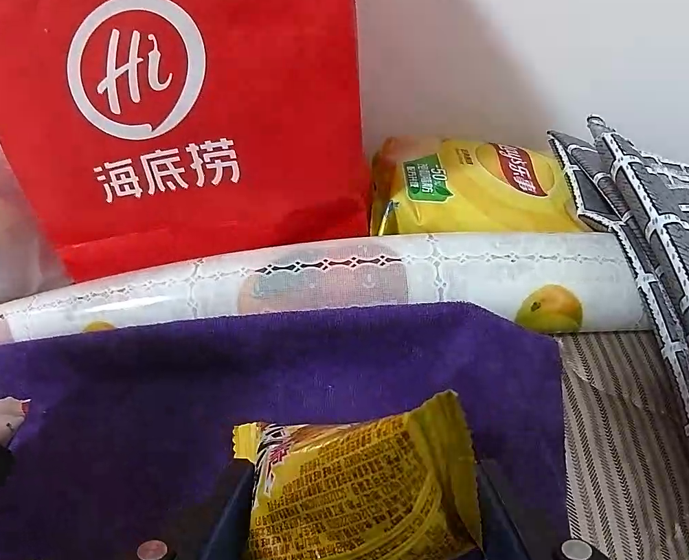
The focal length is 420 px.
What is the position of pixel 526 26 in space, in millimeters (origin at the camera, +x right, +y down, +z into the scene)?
(137, -209, 269)

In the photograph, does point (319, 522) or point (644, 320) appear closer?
point (319, 522)

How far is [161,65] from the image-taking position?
177 millimetres

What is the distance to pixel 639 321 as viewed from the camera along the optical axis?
200 mm

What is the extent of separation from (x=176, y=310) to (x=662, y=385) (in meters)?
0.270

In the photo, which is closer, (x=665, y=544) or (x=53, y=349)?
(x=665, y=544)

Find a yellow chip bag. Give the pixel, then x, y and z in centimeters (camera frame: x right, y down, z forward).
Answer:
[474, 185], at (8.1, -6.3, 25.7)

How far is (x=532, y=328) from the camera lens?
20.1 centimetres

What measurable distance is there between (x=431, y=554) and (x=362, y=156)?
0.188m

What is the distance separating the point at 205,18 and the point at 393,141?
0.179 meters

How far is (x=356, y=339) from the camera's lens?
0.195 meters

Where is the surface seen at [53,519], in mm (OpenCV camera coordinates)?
(-151, 111, 150)

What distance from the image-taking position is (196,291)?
0.206m

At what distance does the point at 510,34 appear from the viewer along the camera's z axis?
27.5 cm

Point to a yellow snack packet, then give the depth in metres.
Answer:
[364,514], 0.081 metres

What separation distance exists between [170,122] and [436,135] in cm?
21.6

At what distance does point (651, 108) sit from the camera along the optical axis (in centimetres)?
29.3

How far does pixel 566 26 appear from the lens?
10.36 inches

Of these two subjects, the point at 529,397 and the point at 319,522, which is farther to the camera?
the point at 529,397
